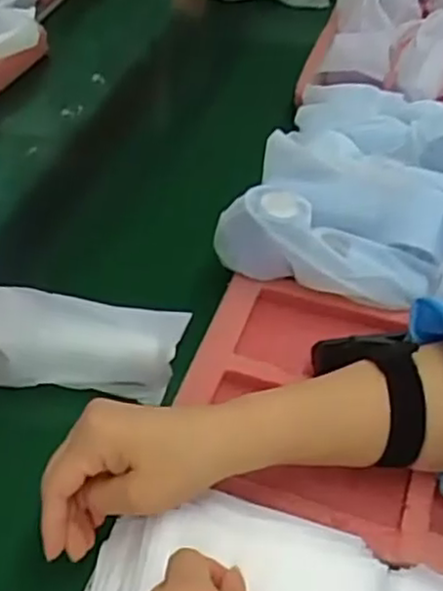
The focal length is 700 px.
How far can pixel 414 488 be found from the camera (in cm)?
44.4

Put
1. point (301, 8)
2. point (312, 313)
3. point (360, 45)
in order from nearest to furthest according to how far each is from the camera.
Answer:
point (312, 313), point (360, 45), point (301, 8)

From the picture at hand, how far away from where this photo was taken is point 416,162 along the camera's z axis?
2.070 ft

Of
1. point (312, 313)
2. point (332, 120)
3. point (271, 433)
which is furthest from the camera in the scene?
point (332, 120)

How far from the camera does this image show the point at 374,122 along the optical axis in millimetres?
663

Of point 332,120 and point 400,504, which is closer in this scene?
point 400,504

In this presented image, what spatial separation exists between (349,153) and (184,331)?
23.2cm

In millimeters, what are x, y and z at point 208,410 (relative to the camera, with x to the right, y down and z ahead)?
(-8, 66, 399)

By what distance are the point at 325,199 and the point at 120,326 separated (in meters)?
0.199

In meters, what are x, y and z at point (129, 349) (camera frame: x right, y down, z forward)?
(-0.067, 0.040, 0.505)

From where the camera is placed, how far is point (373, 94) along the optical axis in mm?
702

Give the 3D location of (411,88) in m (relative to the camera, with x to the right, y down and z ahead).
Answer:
(0.185, -0.202, 0.730)

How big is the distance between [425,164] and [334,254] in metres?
0.146

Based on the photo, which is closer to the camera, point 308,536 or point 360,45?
point 308,536

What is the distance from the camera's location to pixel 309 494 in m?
0.446

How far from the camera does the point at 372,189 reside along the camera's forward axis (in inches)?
23.38

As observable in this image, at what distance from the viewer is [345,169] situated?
2.003 ft

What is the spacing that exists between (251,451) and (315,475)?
0.234 feet

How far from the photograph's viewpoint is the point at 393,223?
57.2cm

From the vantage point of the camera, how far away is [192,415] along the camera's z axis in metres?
0.394

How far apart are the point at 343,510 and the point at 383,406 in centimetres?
7.5

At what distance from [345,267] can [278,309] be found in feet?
0.201

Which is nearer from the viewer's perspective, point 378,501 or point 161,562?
point 161,562
